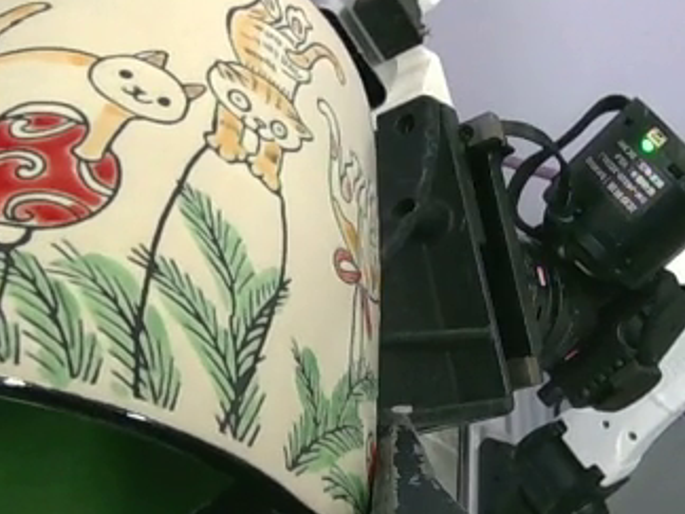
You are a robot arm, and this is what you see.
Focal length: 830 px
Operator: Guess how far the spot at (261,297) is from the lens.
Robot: 105mm
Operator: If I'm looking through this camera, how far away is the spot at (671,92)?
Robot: 779mm
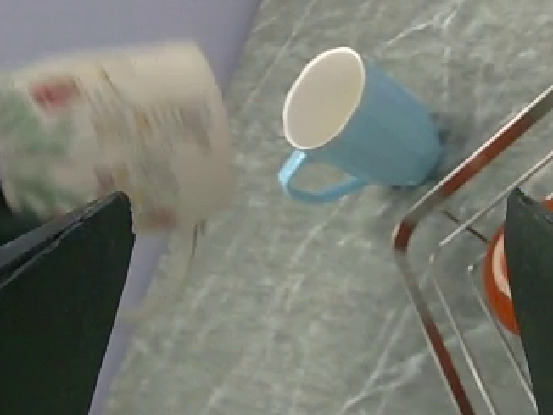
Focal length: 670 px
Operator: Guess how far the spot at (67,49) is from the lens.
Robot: 724mm
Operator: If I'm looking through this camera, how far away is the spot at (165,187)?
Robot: 338mm
